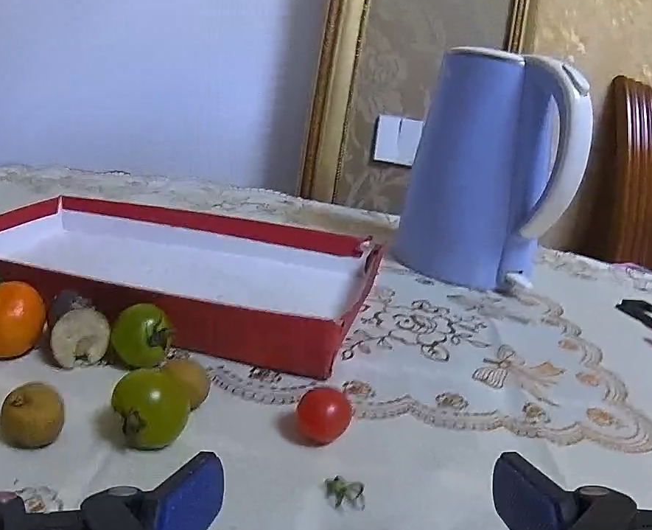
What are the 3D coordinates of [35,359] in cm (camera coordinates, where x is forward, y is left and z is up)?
(27.5, 16.3, -4.8)

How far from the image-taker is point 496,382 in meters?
0.326

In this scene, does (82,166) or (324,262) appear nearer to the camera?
(324,262)

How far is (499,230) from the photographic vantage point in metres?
0.498

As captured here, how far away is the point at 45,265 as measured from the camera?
1.333 feet

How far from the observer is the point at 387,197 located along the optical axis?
1071 millimetres

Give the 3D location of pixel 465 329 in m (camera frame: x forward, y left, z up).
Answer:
(0.400, -0.104, -0.047)

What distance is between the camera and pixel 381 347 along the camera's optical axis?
0.352 metres

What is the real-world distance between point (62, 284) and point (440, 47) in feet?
2.942

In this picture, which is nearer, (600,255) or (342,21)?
(342,21)

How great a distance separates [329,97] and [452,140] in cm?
54.5

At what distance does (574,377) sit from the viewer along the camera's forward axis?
0.348 m

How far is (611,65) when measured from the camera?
106.1cm

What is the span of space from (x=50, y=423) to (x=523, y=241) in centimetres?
43.3

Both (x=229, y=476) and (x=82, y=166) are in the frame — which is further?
(x=82, y=166)

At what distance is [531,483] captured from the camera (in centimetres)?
10.4

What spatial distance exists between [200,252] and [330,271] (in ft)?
0.379
